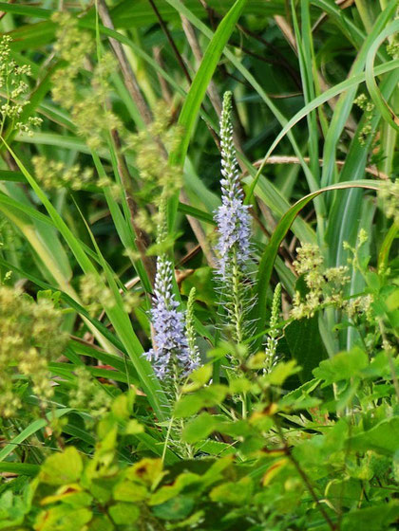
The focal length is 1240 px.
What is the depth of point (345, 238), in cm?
124.5
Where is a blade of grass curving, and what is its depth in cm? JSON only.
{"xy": [130, 338], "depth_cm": 105.3}
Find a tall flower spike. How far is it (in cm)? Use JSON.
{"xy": [232, 234], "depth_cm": 98.8}
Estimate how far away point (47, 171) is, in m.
0.86
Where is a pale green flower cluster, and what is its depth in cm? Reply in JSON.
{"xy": [67, 79], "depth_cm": 85.3}
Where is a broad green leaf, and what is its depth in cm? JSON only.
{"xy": [305, 344], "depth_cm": 120.3}
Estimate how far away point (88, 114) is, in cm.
81.6
